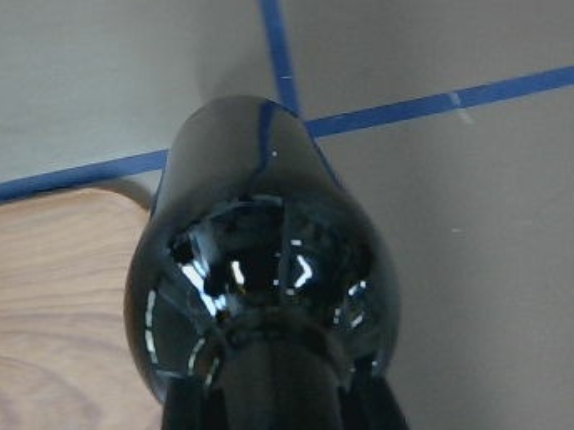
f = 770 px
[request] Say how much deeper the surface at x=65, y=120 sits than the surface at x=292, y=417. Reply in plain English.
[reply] The offset in depth of the surface at x=65, y=120 relative to the surface at x=292, y=417 is 27 centimetres.
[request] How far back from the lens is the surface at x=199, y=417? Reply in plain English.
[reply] The camera is separated from the surface at x=199, y=417 by 14 centimetres.
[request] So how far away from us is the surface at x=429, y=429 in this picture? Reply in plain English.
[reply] From where the picture was taken, the surface at x=429, y=429 is about 47 centimetres away.
